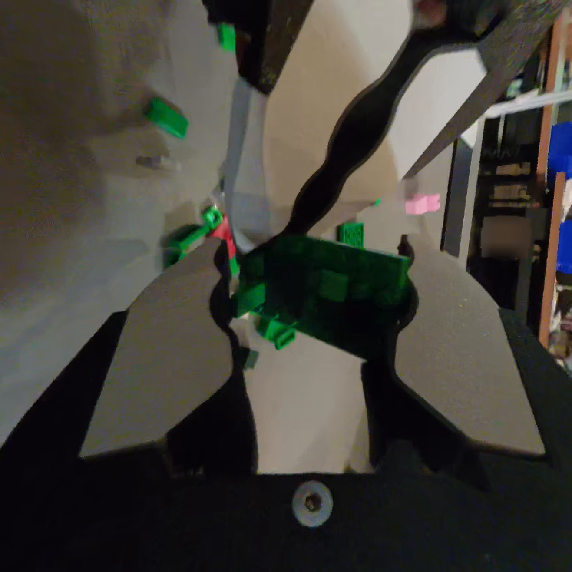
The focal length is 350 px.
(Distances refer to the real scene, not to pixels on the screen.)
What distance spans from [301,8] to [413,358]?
7.7 centimetres

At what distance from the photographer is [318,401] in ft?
0.874

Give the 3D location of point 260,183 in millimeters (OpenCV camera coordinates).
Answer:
(-6, -29, 95)

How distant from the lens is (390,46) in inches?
3.16

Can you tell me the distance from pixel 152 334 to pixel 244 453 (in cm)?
13.7

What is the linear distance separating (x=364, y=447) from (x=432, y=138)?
0.311 metres

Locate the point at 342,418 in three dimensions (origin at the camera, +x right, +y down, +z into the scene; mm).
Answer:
(49, 110, 297)

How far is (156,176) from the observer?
145mm

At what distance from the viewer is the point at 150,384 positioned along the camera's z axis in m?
0.075

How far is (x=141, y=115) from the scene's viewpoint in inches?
5.38

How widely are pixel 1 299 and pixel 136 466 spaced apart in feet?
0.277

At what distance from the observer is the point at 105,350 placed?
0.084 meters

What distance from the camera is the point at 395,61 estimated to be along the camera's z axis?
0.274 feet

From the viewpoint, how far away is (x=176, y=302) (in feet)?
0.315

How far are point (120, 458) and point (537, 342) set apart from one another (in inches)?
3.45

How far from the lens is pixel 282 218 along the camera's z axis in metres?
0.106

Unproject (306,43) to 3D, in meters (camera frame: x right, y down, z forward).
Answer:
(0.005, -0.053, 0.073)
